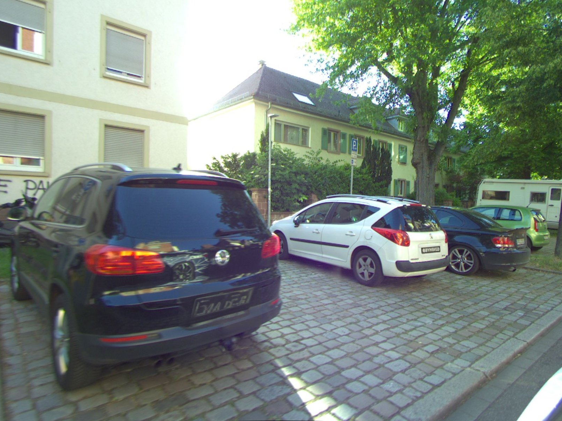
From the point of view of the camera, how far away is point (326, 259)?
22.3 ft

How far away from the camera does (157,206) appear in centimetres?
245

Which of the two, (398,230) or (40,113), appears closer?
(398,230)

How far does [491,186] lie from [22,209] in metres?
22.6

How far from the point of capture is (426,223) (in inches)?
230

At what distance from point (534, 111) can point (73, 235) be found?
1167 cm

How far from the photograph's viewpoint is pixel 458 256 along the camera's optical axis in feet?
24.4

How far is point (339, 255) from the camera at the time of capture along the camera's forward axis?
6550mm

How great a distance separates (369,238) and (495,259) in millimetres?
2893

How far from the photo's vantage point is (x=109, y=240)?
2.31 m

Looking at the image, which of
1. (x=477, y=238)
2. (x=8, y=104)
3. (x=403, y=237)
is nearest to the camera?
(x=403, y=237)

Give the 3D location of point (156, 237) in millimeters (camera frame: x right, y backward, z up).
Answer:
(-842, -2372, -178)

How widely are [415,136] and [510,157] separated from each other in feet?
41.7

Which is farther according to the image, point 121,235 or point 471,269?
point 471,269

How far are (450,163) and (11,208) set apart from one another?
123 ft

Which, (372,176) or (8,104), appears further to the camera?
(372,176)

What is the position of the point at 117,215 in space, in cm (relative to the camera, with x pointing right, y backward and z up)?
(-111, -238, -3)

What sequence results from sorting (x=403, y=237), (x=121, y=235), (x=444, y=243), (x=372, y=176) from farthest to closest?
(x=372, y=176) > (x=444, y=243) > (x=403, y=237) > (x=121, y=235)

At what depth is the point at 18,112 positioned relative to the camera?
369 inches

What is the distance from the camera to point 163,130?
11811 millimetres

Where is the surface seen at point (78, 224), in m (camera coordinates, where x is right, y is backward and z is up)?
(-1.58, -2.72, -0.10)

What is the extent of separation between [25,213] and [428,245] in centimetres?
569

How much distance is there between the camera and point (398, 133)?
2763 centimetres
